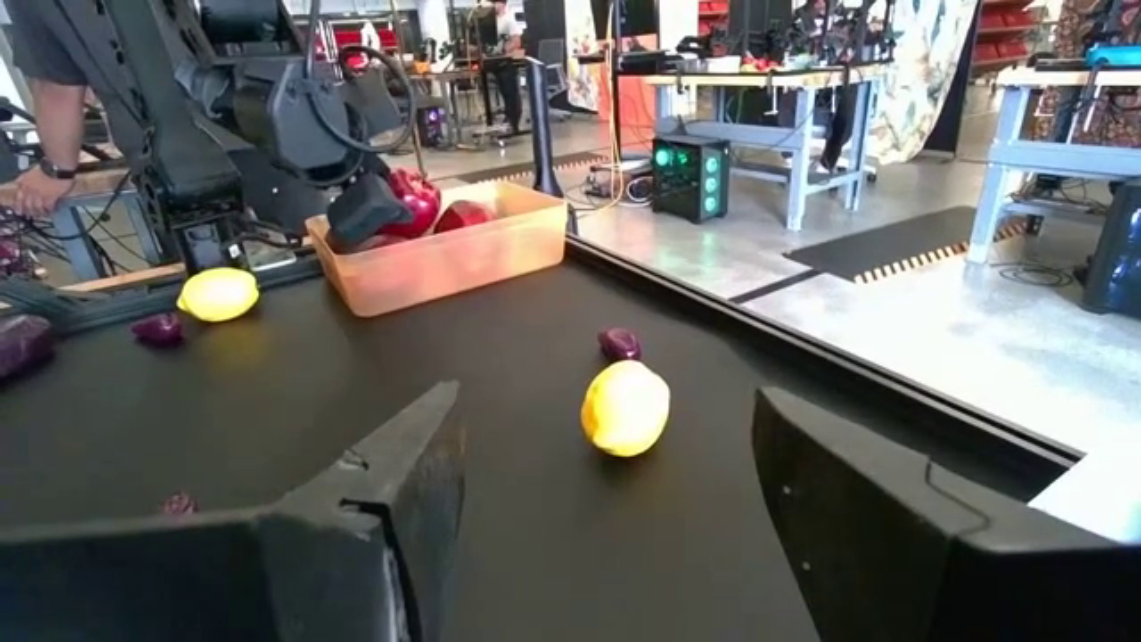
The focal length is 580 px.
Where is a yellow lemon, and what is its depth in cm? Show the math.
Location: (628, 393)
Edges: (599, 448), (651, 371)
Apparent span = √((651 - 599)² + (448 - 371)²) = 93 px
Real span ≈ 5.7 cm
Depth = focal length · real span / apparent span = 580 · 5.7 / 93 = 35.5 cm
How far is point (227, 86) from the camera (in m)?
0.436
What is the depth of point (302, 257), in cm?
71.6
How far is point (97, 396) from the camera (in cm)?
46.2
